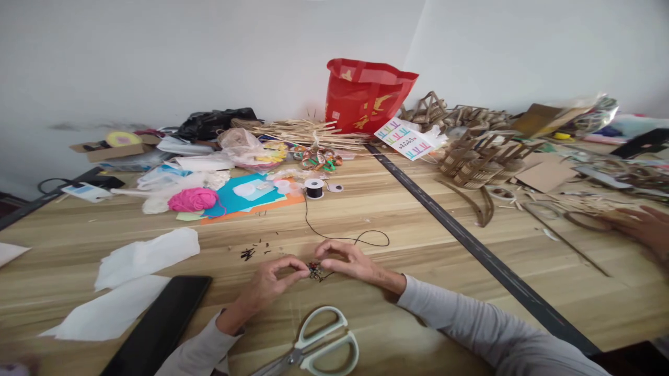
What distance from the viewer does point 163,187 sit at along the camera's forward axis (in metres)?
0.478

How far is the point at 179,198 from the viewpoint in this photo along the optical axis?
0.449 meters

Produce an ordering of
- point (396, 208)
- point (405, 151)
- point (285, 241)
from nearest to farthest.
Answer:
point (285, 241), point (396, 208), point (405, 151)

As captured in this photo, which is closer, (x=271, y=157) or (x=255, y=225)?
(x=255, y=225)

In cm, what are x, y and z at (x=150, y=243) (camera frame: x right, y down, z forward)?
(-42.4, 16.7, 38.9)

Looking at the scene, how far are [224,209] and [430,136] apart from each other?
98.5cm

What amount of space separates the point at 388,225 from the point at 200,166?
69.2 cm

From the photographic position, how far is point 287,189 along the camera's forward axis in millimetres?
540

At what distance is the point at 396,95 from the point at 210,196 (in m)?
0.804

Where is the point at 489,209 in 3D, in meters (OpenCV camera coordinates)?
(0.502, 0.076, 0.503)

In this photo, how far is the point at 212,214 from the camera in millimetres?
472

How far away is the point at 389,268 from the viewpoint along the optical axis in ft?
1.131

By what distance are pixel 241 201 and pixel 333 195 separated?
11.56 inches

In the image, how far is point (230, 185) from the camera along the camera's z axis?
56.7 cm

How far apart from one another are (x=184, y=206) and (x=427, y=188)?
771mm

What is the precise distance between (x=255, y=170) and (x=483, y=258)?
2.457 feet

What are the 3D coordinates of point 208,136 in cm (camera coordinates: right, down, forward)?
(-51.3, -30.9, 69.6)

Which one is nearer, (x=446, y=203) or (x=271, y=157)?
(x=446, y=203)

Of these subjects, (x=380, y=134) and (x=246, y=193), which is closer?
(x=246, y=193)

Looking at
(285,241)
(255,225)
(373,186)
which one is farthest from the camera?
(373,186)

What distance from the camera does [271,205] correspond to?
50.2 cm

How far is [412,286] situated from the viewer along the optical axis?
0.274 m

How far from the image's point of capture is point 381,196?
1.788 feet
